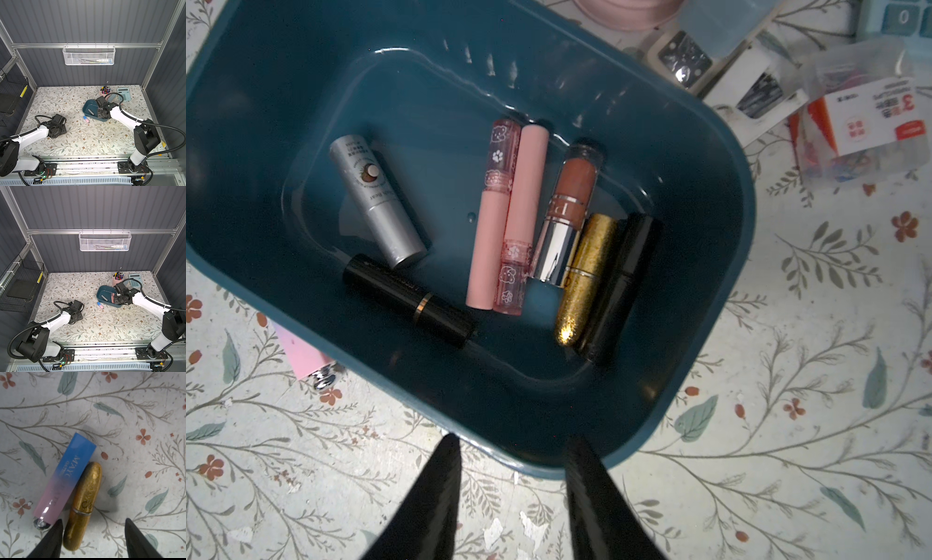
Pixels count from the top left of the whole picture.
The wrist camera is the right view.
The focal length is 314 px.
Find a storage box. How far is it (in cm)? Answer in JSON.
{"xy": [229, 145], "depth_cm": 15.8}
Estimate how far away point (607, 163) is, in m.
0.191
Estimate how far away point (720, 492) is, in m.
0.196
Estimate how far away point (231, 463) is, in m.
0.201
